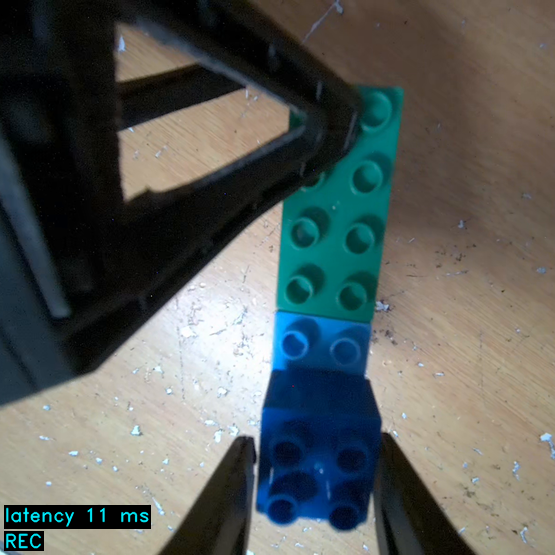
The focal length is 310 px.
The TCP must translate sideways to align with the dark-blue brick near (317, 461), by 0.4 centimetres right.
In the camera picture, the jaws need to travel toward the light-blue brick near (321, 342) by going up.
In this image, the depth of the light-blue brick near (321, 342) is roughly 9.8 centimetres.
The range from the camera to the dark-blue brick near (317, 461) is 8.4 centimetres.
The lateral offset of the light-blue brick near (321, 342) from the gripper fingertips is 0.5 centimetres right.
